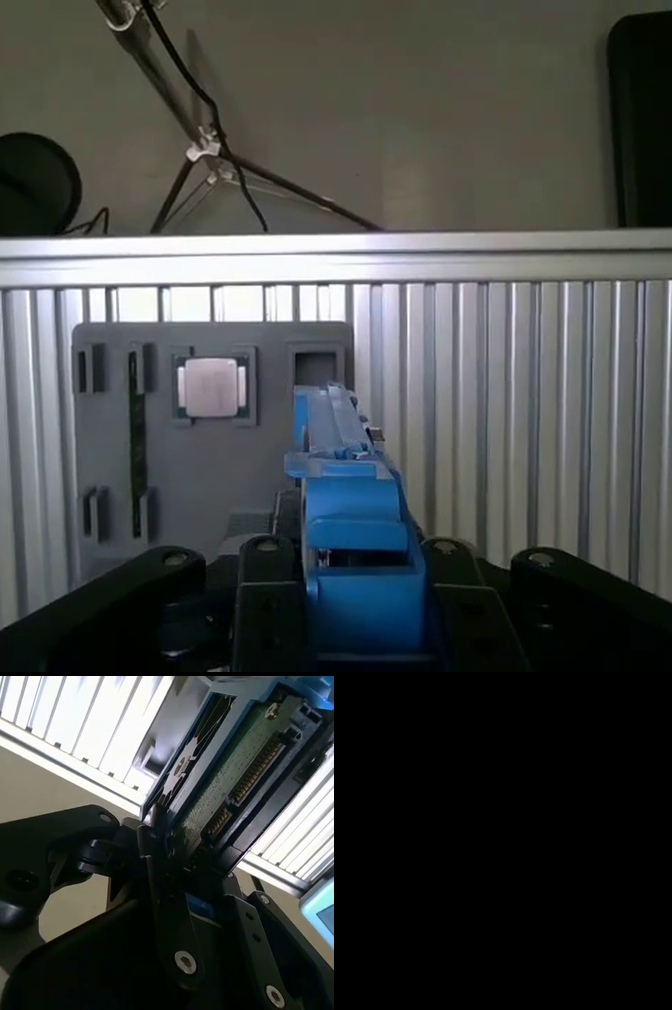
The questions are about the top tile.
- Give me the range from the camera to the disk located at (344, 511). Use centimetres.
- 11.6 centimetres
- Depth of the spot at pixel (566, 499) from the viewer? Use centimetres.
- 43.7 centimetres
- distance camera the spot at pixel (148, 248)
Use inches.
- 16.0 inches
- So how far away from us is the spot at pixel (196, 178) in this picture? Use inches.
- 44.7 inches
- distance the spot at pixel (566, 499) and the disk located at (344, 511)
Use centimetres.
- 37.7 centimetres
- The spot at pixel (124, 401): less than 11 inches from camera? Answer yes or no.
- no
